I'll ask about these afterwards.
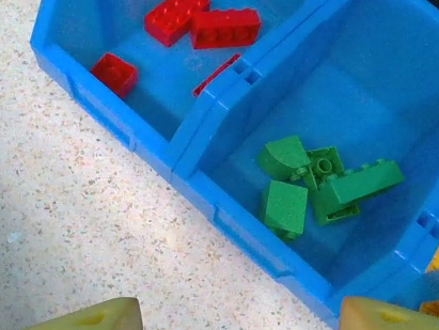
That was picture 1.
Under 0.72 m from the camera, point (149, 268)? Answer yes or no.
yes
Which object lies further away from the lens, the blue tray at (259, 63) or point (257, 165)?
point (257, 165)
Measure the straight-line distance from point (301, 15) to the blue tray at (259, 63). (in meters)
0.059 m
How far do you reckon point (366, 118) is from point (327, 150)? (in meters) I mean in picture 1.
0.077 m
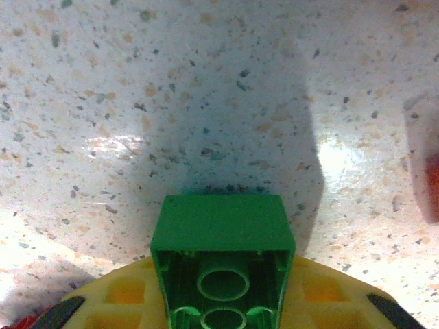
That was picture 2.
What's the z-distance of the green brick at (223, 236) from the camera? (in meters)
0.063 m
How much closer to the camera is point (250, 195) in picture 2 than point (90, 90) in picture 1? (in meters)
0.244 m
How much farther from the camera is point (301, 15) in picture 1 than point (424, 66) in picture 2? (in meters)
0.249 m
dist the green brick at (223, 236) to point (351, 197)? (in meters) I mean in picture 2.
0.040 m
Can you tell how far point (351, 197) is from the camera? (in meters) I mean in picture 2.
0.077 m
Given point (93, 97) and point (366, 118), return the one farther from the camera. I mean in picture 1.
point (366, 118)
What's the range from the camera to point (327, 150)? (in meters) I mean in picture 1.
0.367 m
